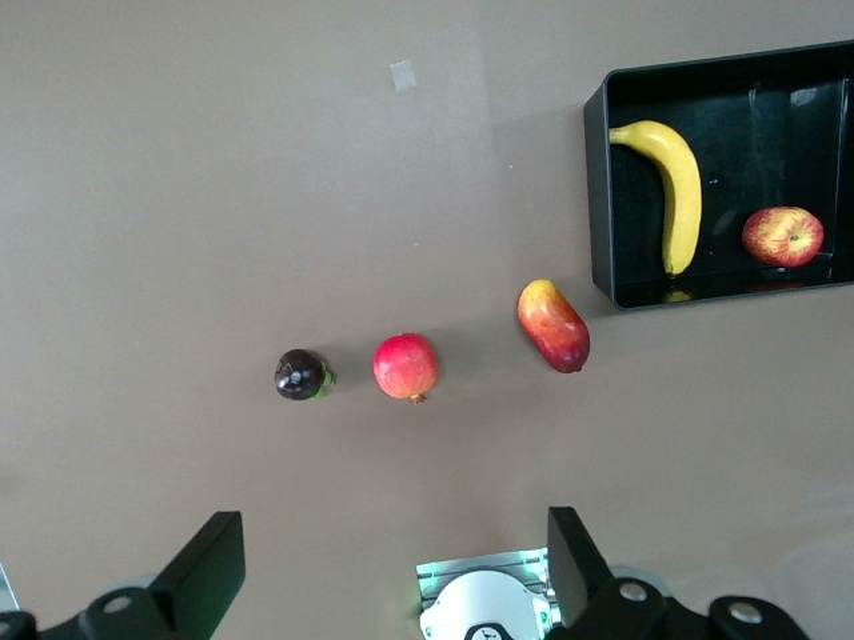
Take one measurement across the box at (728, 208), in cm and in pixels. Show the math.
Physical span: about 24.8 cm
Edges: (711, 59), (739, 296)
Span in the image = sqrt((739 - 711)^2 + (296 - 59)^2) = 239 px
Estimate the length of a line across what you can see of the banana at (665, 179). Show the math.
Physical span: about 15.9 cm
Edges: (641, 122), (695, 249)
Span in the image = sqrt((695 - 641)^2 + (249 - 122)^2) = 138 px
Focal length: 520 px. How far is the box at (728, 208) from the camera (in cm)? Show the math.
Distance from the camera = focal length * physical span / span in the image = 520 * 24.8 / 239 = 54.0 cm
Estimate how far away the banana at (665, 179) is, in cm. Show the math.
Distance from the camera = focal length * physical span / span in the image = 520 * 15.9 / 138 = 59.9 cm
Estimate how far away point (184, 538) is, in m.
0.726
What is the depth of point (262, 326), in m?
0.655
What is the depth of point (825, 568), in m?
0.741
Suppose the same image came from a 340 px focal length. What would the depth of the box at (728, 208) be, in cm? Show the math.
Distance from the camera = focal length * physical span / span in the image = 340 * 24.8 / 239 = 35.3 cm
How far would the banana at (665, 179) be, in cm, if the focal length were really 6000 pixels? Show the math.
Distance from the camera = focal length * physical span / span in the image = 6000 * 15.9 / 138 = 691.3 cm
